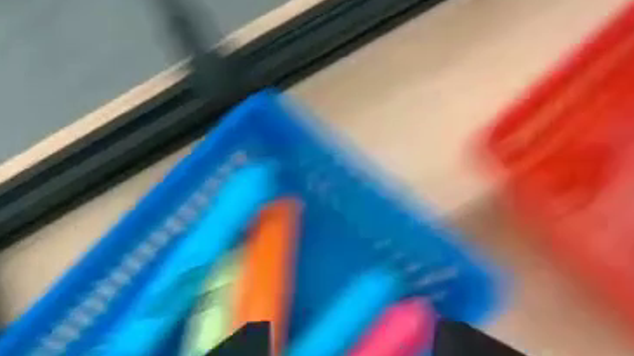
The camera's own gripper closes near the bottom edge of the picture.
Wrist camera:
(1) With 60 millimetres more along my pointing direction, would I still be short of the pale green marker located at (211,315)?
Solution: yes
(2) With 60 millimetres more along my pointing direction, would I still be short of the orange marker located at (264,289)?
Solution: yes
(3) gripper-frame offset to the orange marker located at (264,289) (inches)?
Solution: 1.0 inches left, then 1.2 inches down, then 3.9 inches forward
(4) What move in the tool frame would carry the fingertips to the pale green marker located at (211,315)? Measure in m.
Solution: 0.046 metres left, then 0.041 metres down, then 0.096 metres forward
